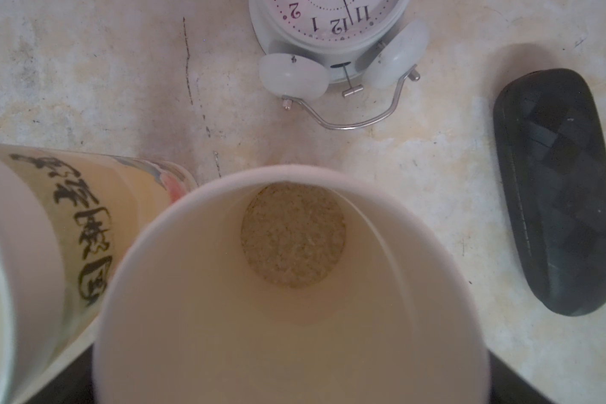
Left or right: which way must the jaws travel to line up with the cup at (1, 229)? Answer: From what I can see, left.
